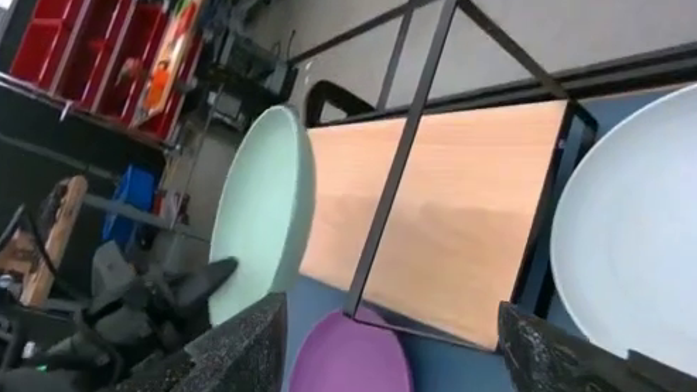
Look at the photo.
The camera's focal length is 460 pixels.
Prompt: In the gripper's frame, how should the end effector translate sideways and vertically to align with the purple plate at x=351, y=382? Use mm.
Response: Left: 3 millimetres / down: 265 millimetres

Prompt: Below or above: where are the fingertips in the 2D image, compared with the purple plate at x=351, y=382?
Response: Above

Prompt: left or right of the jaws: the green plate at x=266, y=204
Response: Left

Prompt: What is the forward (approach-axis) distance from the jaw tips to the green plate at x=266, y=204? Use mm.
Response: Approx. 326 millimetres

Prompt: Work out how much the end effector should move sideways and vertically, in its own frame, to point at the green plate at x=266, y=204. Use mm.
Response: Left: 85 millimetres / down: 75 millimetres

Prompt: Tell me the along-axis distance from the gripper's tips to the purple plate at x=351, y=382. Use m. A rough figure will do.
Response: Approx. 0.30 metres

